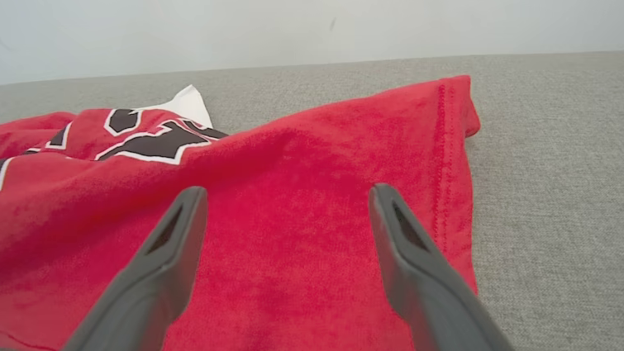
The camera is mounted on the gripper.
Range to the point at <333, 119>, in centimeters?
It's about 20.3 centimeters away.
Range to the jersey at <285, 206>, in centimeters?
It's about 19.2 centimeters away.
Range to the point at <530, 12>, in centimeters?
It's about 51.5 centimeters away.
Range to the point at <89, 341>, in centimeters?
It's about 6.4 centimeters away.
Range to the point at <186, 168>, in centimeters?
It's about 17.9 centimeters away.
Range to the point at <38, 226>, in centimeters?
It's about 17.6 centimeters away.
